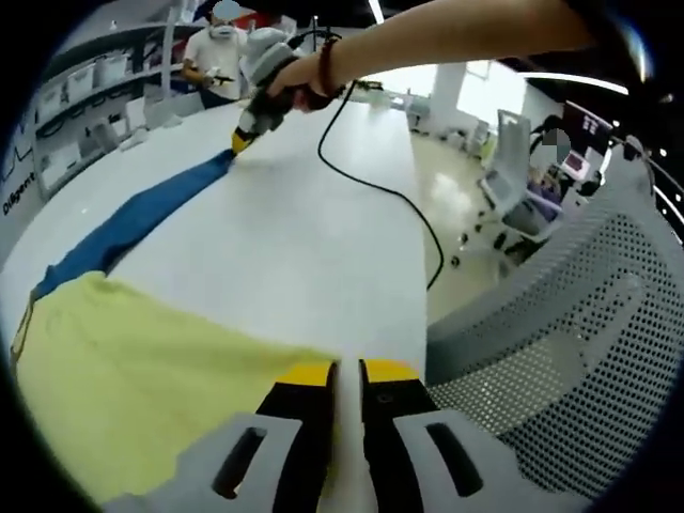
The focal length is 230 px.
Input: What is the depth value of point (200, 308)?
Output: The depth is 13.5cm.
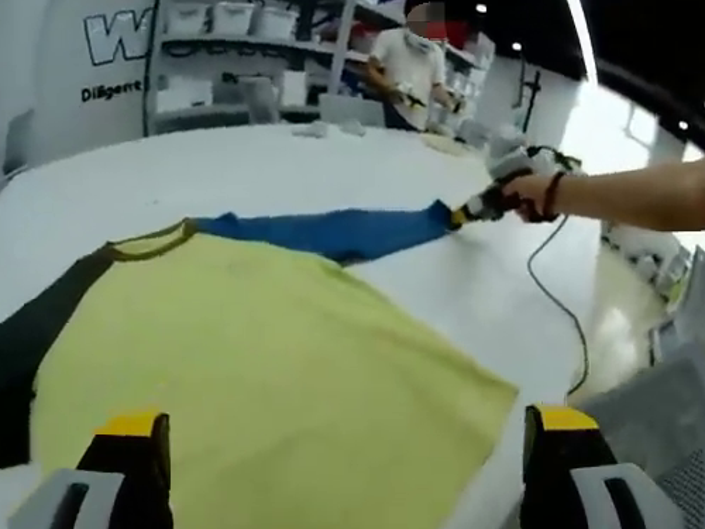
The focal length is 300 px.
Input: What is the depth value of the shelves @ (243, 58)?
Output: The depth is 214.8cm.
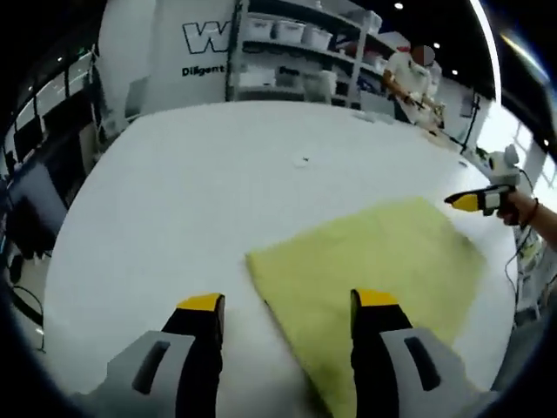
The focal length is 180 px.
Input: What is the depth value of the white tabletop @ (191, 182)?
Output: The depth is 25.4cm.
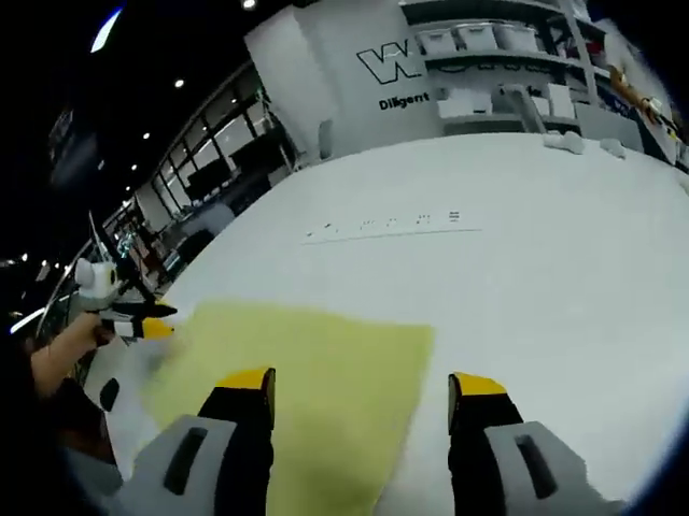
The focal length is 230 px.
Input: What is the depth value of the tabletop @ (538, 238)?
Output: The depth is 19.3cm.
